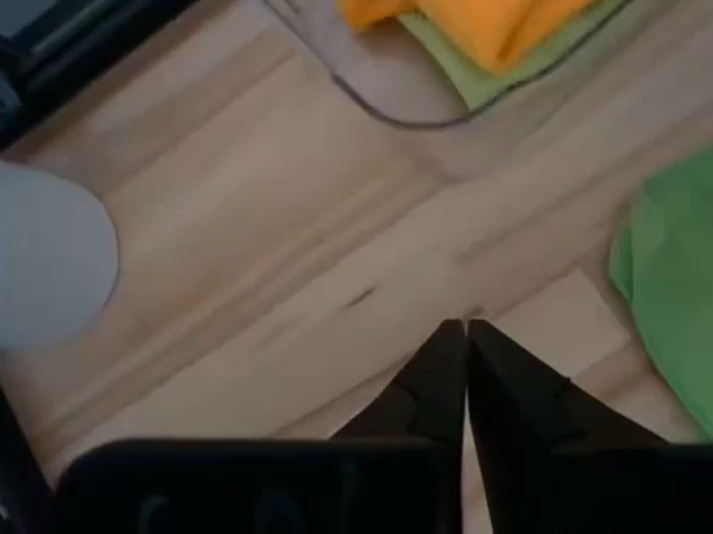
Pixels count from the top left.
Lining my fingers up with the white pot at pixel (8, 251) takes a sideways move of 19.8 centimetres left.
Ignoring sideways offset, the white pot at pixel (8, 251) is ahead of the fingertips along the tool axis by 11.2 centimetres.
